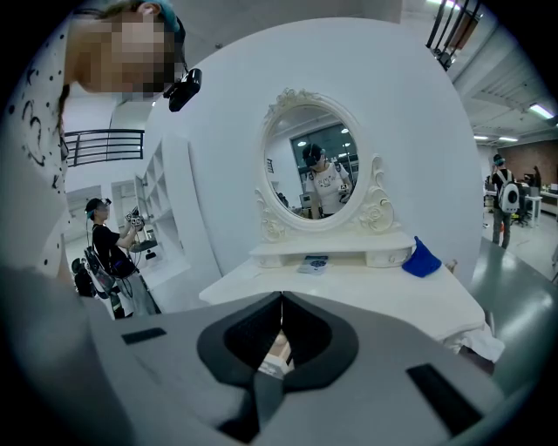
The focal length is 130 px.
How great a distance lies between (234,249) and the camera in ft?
3.229

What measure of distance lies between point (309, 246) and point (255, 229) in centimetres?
38.3

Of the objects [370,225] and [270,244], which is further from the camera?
[270,244]

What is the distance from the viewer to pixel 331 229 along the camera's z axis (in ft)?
1.899

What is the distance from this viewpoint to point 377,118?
38.2cm

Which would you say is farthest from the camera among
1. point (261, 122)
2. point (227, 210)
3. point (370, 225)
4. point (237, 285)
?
point (227, 210)

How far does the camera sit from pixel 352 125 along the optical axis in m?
0.430

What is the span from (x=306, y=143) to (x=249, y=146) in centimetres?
33.7

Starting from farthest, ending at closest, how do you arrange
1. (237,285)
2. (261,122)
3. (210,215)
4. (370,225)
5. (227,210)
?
(210,215) > (227,210) > (261,122) > (237,285) > (370,225)

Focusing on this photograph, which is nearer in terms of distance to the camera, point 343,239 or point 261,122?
point 343,239

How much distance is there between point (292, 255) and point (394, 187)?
564 millimetres

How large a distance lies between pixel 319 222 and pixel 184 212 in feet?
3.400

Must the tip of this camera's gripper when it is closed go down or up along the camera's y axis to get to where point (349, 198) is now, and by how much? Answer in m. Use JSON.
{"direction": "up", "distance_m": 0.175}

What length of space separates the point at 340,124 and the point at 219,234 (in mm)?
1091

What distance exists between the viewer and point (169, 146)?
0.821 meters

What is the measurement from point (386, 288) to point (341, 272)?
0.595 feet

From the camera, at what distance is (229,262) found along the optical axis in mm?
1064

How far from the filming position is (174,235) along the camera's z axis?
4.457 feet

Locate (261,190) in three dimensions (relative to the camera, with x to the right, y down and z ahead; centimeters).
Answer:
(-10.1, -19.1, 69.0)

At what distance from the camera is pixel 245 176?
0.757 metres

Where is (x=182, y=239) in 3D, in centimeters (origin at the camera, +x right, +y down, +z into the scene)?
(-78.6, 10.7, 91.1)

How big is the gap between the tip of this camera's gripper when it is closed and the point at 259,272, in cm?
56.6

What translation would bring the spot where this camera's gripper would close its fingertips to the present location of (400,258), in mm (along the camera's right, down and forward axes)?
(437, 64, 263)

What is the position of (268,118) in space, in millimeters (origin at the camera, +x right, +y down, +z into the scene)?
(-64, -544, 560)

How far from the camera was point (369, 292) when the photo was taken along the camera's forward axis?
332 millimetres

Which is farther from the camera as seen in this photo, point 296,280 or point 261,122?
point 261,122

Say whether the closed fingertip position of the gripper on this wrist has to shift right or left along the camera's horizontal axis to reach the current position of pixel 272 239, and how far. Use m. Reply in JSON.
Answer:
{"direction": "left", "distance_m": 0.040}
